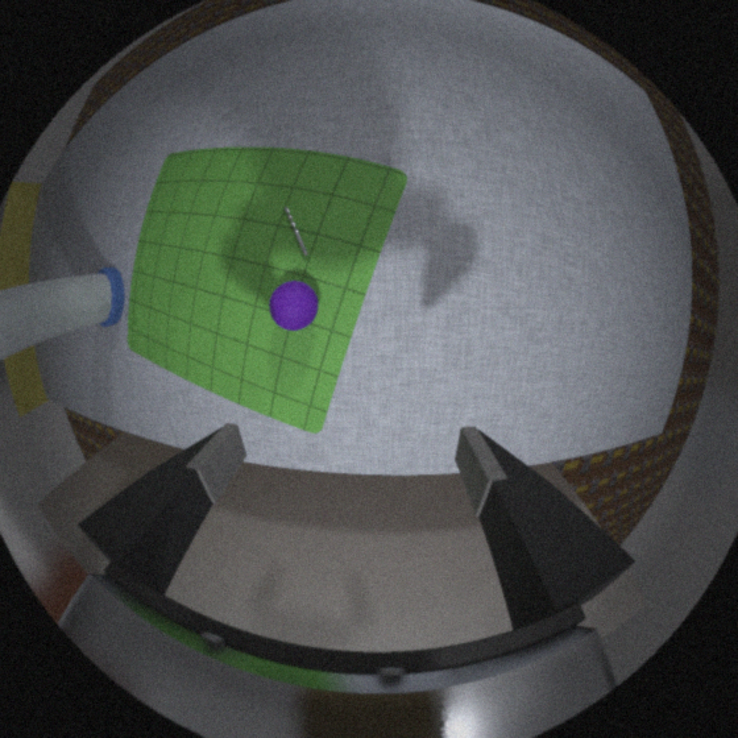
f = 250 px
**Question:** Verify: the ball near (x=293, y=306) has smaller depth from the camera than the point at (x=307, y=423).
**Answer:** Yep.

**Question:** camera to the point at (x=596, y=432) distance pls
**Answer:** 25.1 centimeters.

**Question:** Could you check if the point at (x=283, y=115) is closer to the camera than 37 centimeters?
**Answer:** Yep.

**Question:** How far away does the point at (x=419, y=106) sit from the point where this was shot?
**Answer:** 15.1 centimeters.

